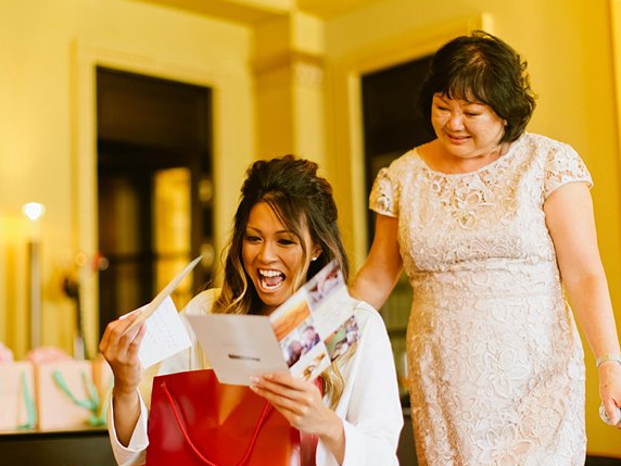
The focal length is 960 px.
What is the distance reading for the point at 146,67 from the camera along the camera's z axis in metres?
7.03

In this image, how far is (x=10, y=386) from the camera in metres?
3.28

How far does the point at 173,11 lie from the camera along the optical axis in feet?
23.7

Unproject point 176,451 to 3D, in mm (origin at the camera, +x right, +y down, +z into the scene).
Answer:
(-274, 446, 1960)

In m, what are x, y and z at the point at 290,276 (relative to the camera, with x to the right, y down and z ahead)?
(-0.04, 0.10, 2.10)

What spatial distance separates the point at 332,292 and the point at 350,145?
556cm

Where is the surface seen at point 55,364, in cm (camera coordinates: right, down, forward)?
(-88, 45, 332)

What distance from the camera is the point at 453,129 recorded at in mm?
2407

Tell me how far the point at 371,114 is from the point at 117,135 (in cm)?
186

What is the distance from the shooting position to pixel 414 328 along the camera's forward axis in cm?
251

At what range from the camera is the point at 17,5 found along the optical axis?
6.44 metres

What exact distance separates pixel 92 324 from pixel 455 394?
4492 mm

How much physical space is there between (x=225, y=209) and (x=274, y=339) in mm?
5905

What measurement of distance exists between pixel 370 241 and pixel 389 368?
5033mm

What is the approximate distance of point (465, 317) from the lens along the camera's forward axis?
7.89 ft

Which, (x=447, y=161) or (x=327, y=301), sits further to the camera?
(x=447, y=161)

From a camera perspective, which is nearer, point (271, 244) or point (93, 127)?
point (271, 244)

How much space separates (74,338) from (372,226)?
224cm

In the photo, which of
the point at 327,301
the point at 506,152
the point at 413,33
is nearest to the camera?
the point at 327,301

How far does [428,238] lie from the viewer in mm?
2435

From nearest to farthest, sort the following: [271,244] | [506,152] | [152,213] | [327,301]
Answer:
[327,301]
[271,244]
[506,152]
[152,213]

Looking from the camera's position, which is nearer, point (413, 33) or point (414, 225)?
point (414, 225)

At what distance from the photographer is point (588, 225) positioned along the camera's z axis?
2341 millimetres
